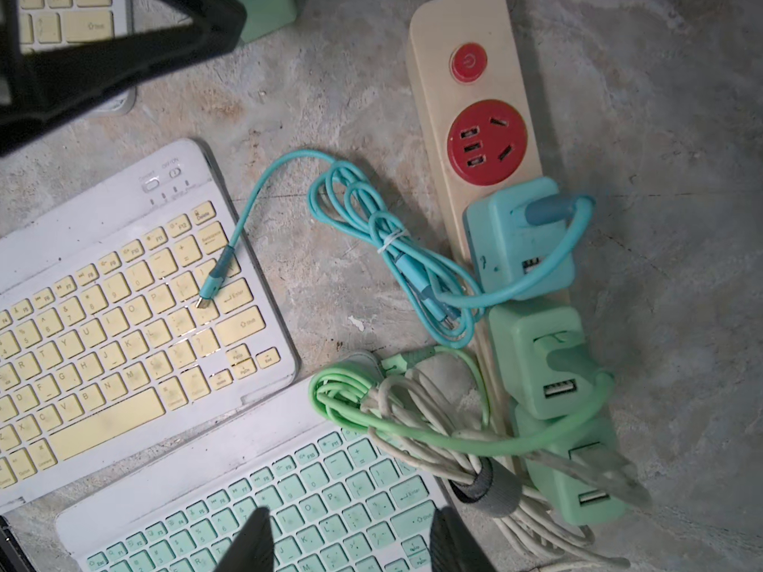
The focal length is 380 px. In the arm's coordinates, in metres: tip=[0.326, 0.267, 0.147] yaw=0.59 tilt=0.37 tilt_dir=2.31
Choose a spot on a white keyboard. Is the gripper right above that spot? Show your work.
White keyboard: pixel (66, 358)
Where the gripper would land: (355, 414)
Gap right in the image ≈ -0.189 m
Gap up in the image ≈ 0.006 m
Image right, in the arm's axes = (cos(yaw), sin(yaw)) = (cos(0.59), sin(0.59)) = (0.831, 0.556)
Image up, in the arm's axes = (-sin(yaw), cos(yaw)) = (-0.556, 0.831)
Move = gap right × image right + gap up × image up = -0.189 × (0.831, 0.556) + 0.006 × (-0.556, 0.831) = (-0.160, -0.100) m
New position = tip + move = (0.326, 0.267) + (-0.160, -0.100) = (0.166, 0.167) m
Length of the move = √((-0.160)² + (-0.100)²) = 0.189 m
Lined up (within 0.02 m)? 0.189 ≥ 0.02, so no
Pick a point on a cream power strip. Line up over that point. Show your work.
Cream power strip: pixel (460, 49)
Where the gripper would land: (355, 414)
Gap right in the image ≈ 0.047 m
Gap up in the image ≈ 0.159 m
Image right, in the arm's axes = (cos(yaw), sin(yaw)) = (cos(0.59), sin(0.59)) = (0.831, 0.556)
Image up, in the arm's axes = (-sin(yaw), cos(yaw)) = (-0.556, 0.831)
Move = gap right × image right + gap up × image up = 0.047 × (0.831, 0.556) + 0.159 × (-0.556, 0.831) = (-0.049, 0.158) m
New position = tip + move = (0.326, 0.267) + (-0.049, 0.158) = (0.277, 0.425) m
Length of the move = √((-0.049)² + 0.158²) = 0.165 m
Lined up already (within 0.02 m)? 0.165 ≥ 0.02, so no
